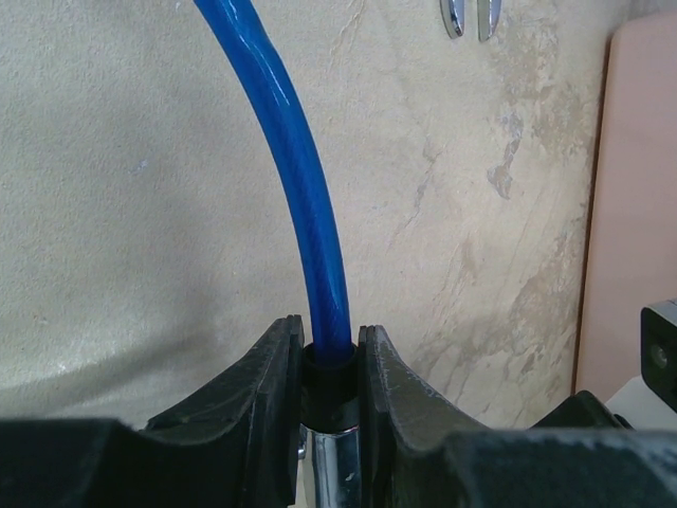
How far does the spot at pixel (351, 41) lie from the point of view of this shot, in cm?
about 21.2 cm
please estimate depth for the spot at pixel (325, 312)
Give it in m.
about 0.134 m
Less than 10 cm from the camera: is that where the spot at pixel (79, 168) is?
no
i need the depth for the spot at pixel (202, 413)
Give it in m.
about 0.076 m
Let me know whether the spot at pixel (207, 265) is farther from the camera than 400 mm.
no
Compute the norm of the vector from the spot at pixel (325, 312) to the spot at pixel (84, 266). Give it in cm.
about 8.8 cm
